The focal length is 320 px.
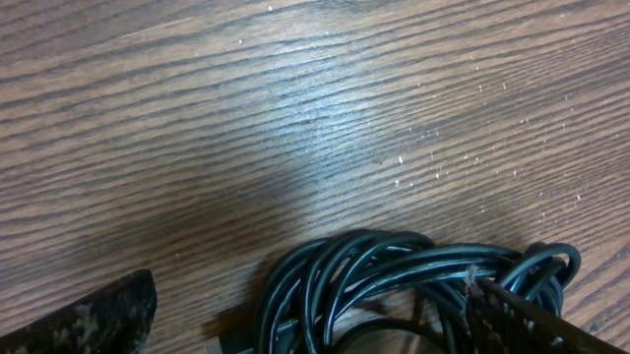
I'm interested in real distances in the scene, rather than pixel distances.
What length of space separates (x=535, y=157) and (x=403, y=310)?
99mm

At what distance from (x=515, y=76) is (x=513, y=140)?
1.24 inches

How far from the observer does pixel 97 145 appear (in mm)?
127

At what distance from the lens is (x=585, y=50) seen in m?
0.161

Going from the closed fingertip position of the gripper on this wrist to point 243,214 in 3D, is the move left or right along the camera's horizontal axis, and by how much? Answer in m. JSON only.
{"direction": "left", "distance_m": 0.030}

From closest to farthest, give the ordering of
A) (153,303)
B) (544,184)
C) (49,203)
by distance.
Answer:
(153,303) < (49,203) < (544,184)

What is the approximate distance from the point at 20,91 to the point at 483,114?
19.8cm

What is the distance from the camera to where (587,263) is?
163 millimetres

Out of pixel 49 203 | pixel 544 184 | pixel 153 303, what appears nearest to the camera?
pixel 153 303

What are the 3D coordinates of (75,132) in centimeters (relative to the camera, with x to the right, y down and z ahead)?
(-9.6, -1.8, 12.6)

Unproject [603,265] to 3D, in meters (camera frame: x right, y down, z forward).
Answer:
(0.150, 0.046, 0.165)

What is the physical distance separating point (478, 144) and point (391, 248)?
0.068 meters

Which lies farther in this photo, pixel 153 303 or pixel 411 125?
pixel 411 125

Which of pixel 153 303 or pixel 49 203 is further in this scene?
pixel 49 203

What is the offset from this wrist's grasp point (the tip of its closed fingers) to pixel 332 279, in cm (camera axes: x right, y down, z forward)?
(0.8, 1.0, 4.1)

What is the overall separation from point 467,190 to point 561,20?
3.93 inches

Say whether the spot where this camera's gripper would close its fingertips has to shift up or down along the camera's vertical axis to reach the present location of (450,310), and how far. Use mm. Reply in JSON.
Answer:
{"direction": "down", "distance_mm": 23}

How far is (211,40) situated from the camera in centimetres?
13.3

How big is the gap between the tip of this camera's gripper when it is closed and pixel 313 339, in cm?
3.9

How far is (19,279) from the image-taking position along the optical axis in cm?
12.3

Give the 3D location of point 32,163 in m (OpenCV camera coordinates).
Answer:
(-0.111, -0.005, 0.124)

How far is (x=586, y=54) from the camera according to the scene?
0.162 m

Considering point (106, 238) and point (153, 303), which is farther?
point (106, 238)

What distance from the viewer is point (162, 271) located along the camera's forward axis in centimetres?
13.1

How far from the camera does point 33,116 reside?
124 millimetres

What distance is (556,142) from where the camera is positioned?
160 mm

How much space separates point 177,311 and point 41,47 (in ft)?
0.386
